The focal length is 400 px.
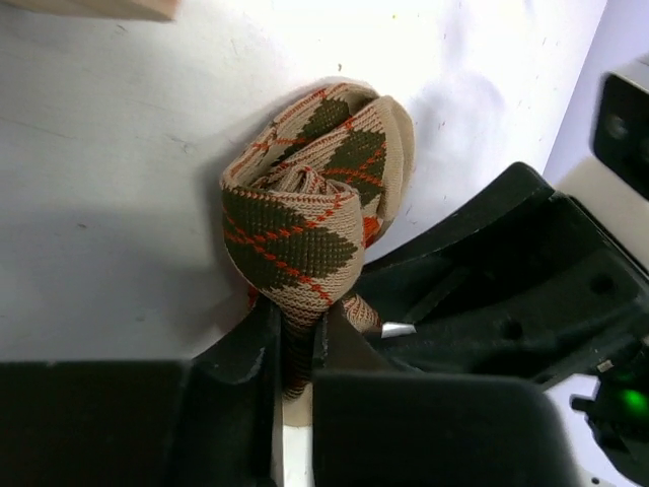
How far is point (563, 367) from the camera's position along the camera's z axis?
15.1 centimetres

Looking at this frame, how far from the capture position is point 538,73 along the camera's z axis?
0.404 metres

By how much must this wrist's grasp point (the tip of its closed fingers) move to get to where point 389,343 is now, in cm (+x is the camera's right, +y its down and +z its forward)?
(3.2, 2.0, 0.3)

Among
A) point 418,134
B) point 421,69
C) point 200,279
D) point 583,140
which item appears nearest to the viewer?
point 200,279

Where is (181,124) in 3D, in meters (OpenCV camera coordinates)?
(-0.041, -0.035, 0.113)

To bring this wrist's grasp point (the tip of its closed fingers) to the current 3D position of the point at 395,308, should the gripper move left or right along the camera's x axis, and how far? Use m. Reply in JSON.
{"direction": "right", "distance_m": 0.041}

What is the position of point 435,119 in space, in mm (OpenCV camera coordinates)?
(70, -79, 246)

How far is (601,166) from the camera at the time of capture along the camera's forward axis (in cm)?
17.3

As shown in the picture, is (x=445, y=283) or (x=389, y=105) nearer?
(x=389, y=105)

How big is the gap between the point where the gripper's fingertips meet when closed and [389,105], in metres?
0.078

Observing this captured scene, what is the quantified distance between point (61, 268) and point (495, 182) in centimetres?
17.0

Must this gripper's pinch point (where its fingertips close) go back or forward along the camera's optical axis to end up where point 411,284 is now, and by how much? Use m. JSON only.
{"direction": "forward", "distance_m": 0.035}

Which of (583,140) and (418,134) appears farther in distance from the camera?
(583,140)

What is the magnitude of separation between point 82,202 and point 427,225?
9.53 inches

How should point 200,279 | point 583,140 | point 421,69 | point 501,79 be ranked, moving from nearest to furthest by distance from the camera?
point 200,279 → point 421,69 → point 501,79 → point 583,140

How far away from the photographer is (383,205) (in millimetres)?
167

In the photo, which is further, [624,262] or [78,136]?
[624,262]

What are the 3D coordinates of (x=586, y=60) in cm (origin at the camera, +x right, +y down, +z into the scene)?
(42.3, -29.8, 62.9)

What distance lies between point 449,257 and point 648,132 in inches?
3.34

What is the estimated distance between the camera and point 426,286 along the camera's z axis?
0.188 m

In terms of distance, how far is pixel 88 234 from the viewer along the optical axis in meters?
0.103

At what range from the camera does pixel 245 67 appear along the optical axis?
0.406ft

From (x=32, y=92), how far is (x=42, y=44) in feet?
0.033

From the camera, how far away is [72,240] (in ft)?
0.329

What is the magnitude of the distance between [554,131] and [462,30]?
17.42 inches

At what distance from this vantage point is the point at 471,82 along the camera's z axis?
0.886ft
